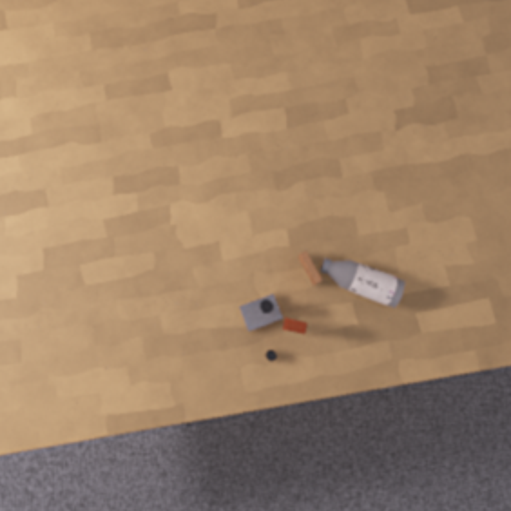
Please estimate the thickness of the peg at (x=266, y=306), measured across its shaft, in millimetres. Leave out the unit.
26
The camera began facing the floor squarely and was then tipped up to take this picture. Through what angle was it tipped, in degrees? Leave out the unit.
7
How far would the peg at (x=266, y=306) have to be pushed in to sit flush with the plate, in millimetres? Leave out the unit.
51
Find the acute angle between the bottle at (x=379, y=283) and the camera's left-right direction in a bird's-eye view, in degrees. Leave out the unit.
21
